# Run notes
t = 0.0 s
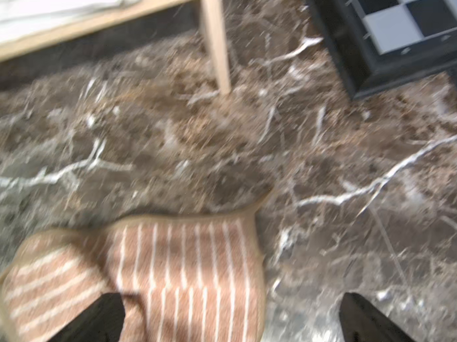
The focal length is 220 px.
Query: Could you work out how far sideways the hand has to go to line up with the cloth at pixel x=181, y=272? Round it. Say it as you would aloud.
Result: left two inches
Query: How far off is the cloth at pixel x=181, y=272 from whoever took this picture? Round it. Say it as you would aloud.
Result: eight inches
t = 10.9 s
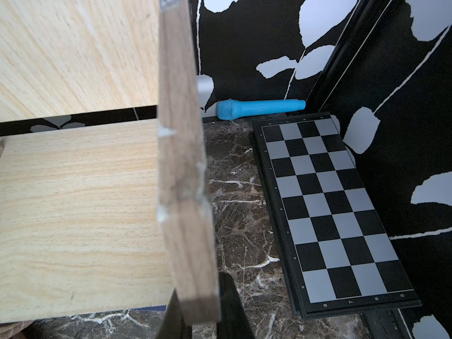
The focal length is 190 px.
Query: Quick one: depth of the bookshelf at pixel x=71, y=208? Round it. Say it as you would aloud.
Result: six inches
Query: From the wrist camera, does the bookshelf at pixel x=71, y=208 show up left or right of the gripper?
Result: left
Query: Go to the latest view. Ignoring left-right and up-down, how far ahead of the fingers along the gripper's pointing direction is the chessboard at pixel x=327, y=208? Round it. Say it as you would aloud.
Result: nine inches
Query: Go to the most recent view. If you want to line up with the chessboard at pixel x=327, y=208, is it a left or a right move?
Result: right
